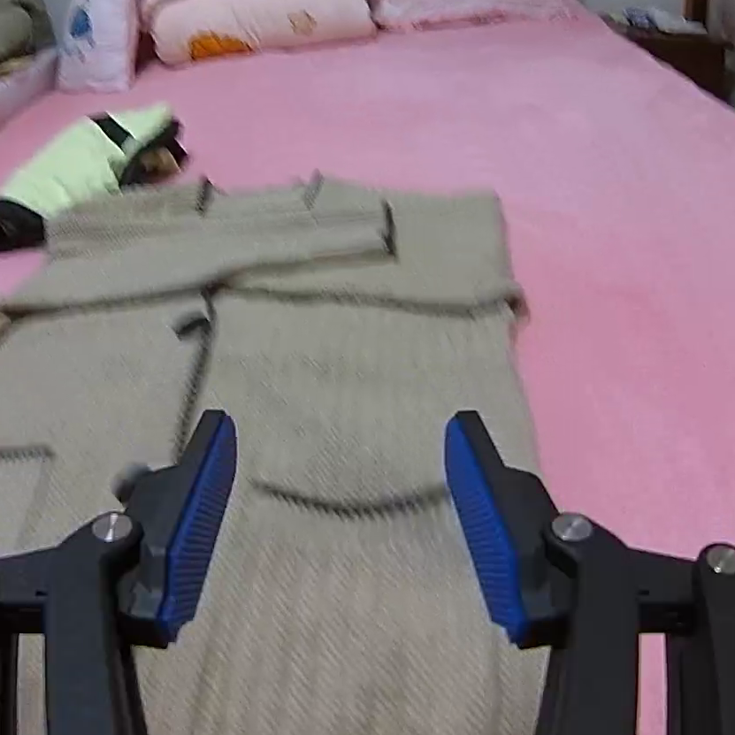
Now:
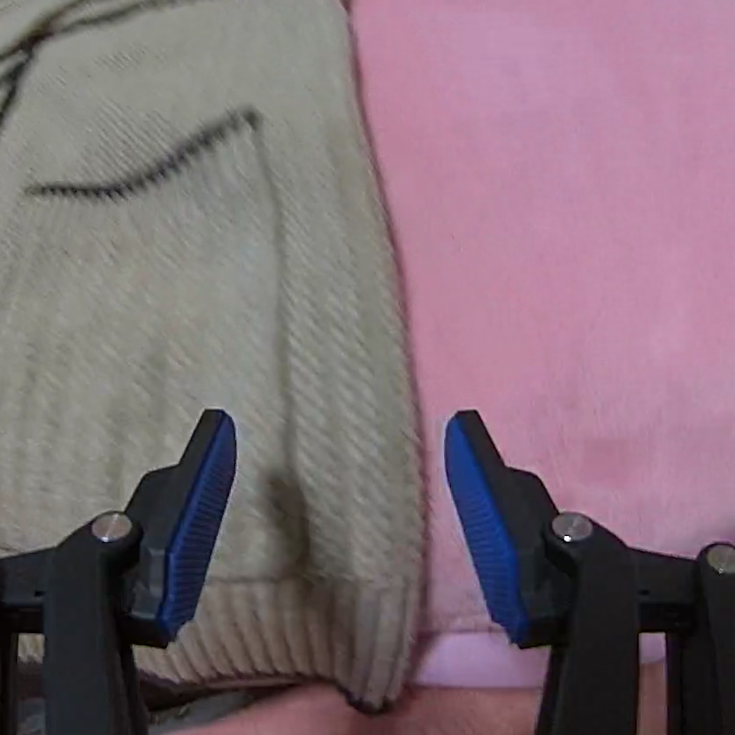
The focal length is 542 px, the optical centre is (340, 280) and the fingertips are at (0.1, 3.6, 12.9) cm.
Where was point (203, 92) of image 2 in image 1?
[416, 438]
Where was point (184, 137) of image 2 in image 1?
[411, 487]
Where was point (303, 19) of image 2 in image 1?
[487, 374]
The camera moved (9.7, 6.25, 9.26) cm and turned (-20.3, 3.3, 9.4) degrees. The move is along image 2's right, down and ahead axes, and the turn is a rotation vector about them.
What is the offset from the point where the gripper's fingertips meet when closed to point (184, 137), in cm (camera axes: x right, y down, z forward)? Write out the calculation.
In image 1: (411, 487)
Lens distortion: small
With the camera's turn undone = (411, 487) rotated by (20.3, -3.3, -9.4) degrees = (391, 275)
Parallax in x = 391 - 184 = 207 px
Pixels from centre = 391 - 340 = 51 px
Depth = (focal length · move right - pixels from centre · move ahead) / parallax = (542 · 9.7 - 51 · 9.26) / 207 = (5257.4 - 472.26) / 207 = 4785.14 / 207 = 23.1 cm
Right of the camera ≈ -7.0 cm
Down from the camera ≈ -6.4 cm
Offset = (right, down, depth) - fingertips = (-7.0, -6.4, 23.1) - (0.1, 3.6, 12.9) = (-7.1, -10.0, 10.2) cm
Would closing now pinch that exact spot? no
